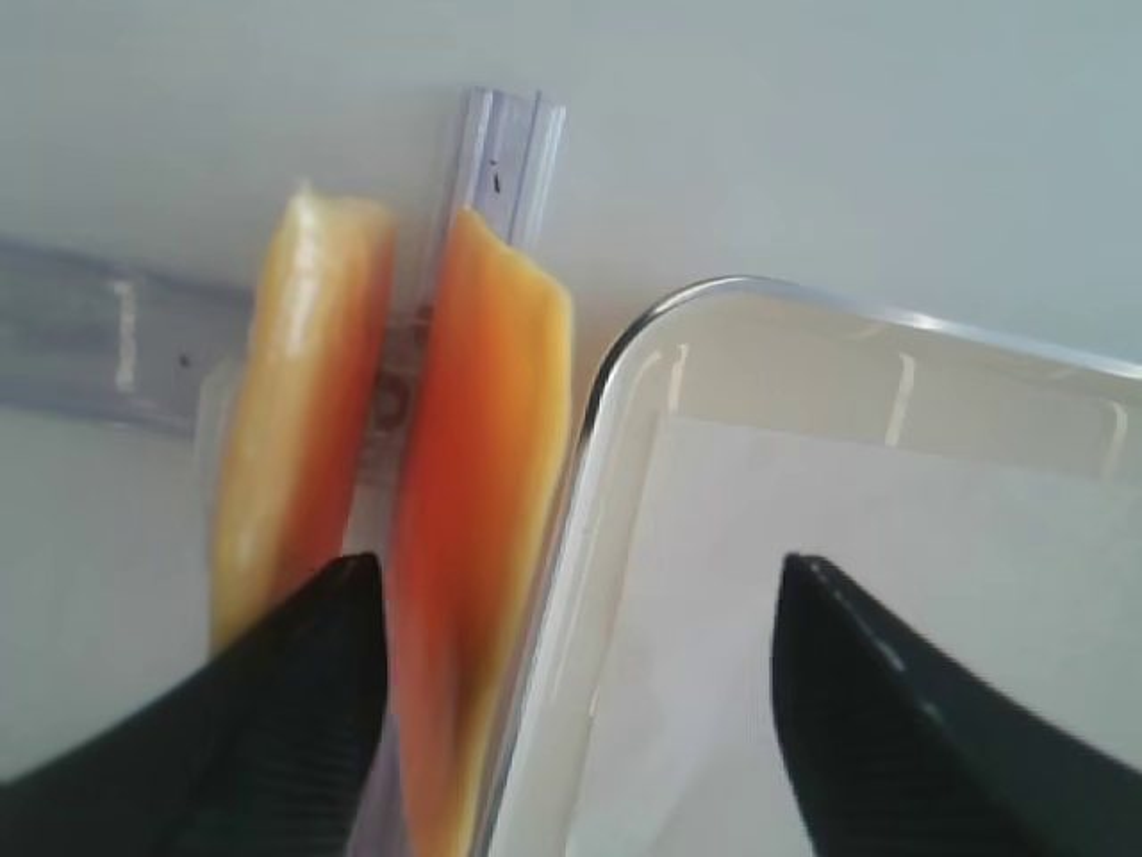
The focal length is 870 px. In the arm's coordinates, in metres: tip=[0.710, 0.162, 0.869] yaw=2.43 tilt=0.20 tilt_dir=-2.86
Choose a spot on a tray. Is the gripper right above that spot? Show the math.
Tray: pixel (616, 393)
Where the gripper would land: (535, 440)
Gap right in the image ≈ 0.018 m
Gap up in the image ≈ 0.011 m
Image right, in the arm's axes = (cos(yaw), sin(yaw)) = (cos(2.43), sin(2.43)) = (-0.757, 0.653)
Image up, in the arm's axes = (-sin(yaw), cos(yaw)) = (-0.653, -0.757)
Move = gap right × image right + gap up × image up = 0.018 × (-0.757, 0.653) + 0.011 × (-0.653, -0.757) = (-0.021, 0.003) m
Target = tip + move = (0.710, 0.162) + (-0.021, 0.003) = (0.689, 0.165) m
Distance to move = √((-0.021)² + 0.003²) = 0.021 m
Lined up (within 0.02 m)? 0.021 ≥ 0.02, so no
